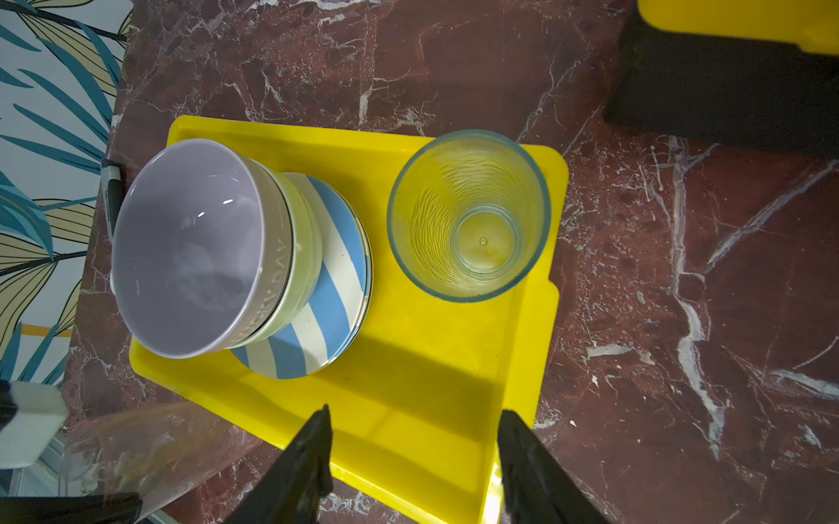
To come at the green tumbler from its side facing away from the gripper, should you approach it from its right or left, in the camera's view?
=> right
On which side of the green tumbler, right or left as the camera sees it, should a brace go so it doesn't tip when the gripper pushes it sideways?
=> right
